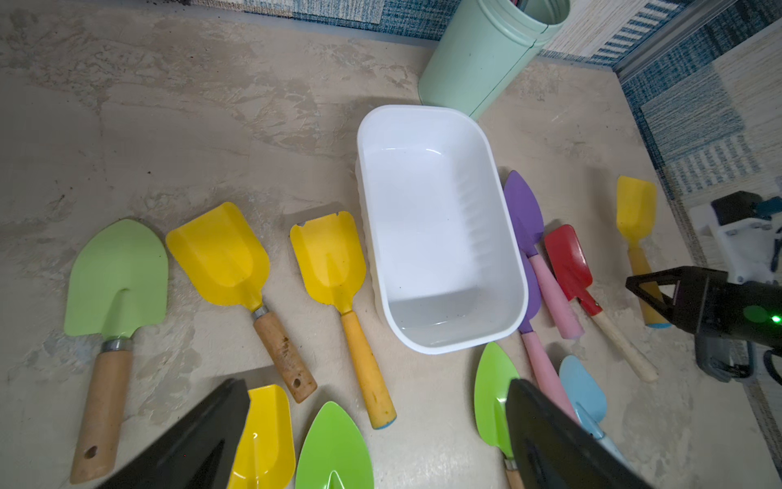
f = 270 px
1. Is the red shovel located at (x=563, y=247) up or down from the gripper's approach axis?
Down.
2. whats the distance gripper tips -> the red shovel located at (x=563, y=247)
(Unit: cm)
~39.2 cm.
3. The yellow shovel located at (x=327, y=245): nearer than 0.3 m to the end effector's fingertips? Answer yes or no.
Yes.
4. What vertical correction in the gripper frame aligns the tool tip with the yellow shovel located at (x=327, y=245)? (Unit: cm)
Down by 4.9 cm.
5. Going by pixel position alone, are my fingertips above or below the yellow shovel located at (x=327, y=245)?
Below.
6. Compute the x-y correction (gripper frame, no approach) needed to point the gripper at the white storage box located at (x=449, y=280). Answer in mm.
Right by 88 mm, then down by 109 mm.
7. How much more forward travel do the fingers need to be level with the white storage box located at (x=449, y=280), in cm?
~21.5 cm.
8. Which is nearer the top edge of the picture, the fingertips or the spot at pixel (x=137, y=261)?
The spot at pixel (x=137, y=261).
